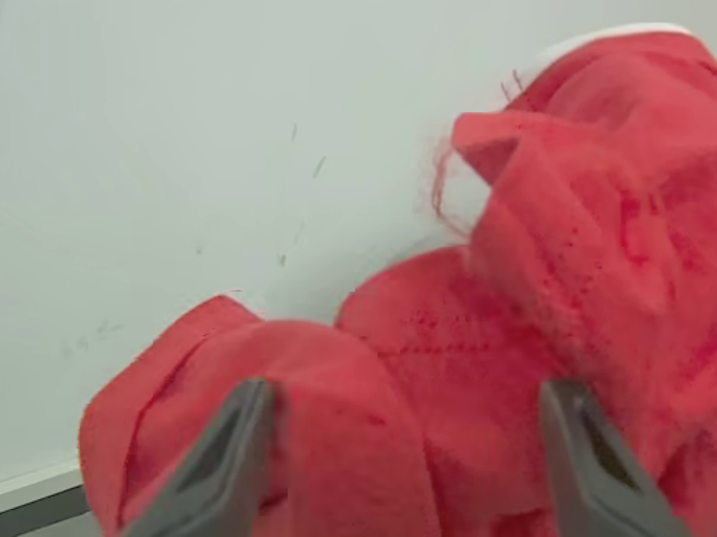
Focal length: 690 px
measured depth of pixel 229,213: 64.7 cm
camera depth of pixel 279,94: 62.7 cm
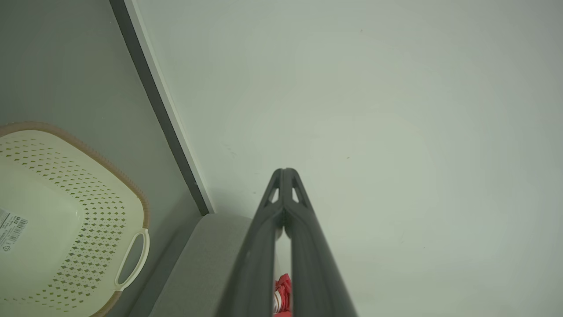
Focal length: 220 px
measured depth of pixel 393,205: 77.4 cm
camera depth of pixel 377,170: 70.3 cm
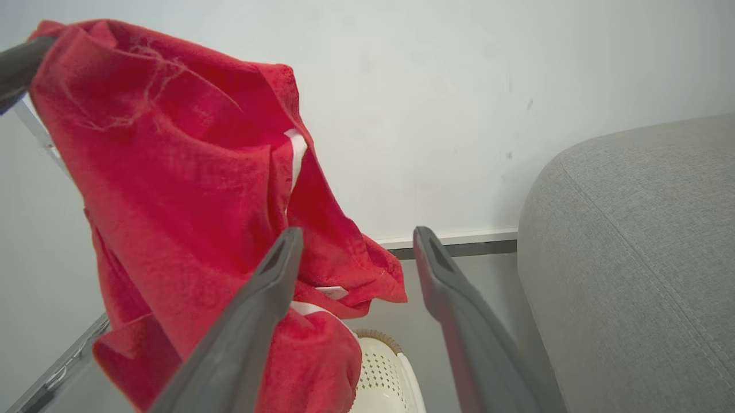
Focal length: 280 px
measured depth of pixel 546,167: 40.3 cm
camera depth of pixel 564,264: 31.6 cm
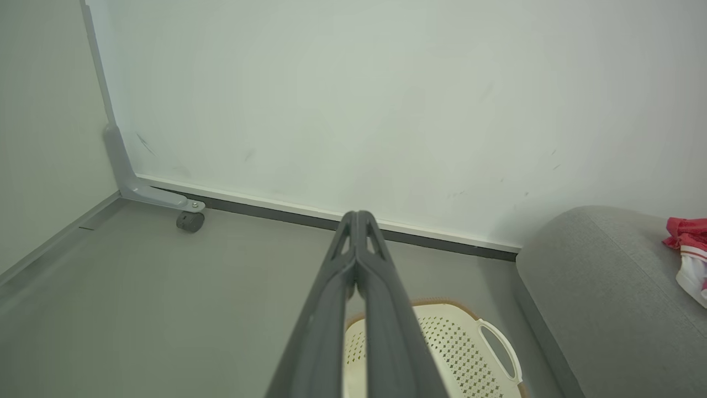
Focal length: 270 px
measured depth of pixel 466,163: 68.3 cm
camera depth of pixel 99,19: 48.0 cm
